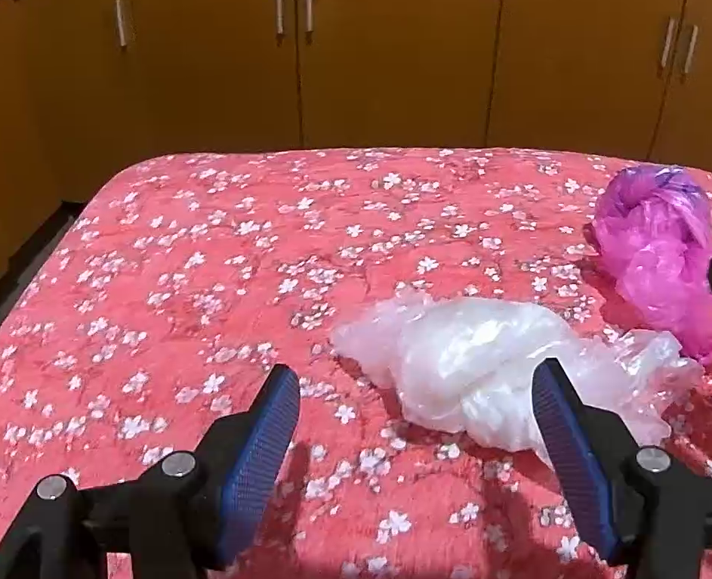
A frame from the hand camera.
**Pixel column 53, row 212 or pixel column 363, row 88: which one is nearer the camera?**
pixel column 363, row 88

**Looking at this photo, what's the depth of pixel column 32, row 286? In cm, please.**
24 cm

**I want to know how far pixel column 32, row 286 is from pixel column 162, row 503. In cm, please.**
25 cm

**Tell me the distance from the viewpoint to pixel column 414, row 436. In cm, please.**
17 cm

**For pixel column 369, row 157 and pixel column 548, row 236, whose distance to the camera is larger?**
pixel column 369, row 157

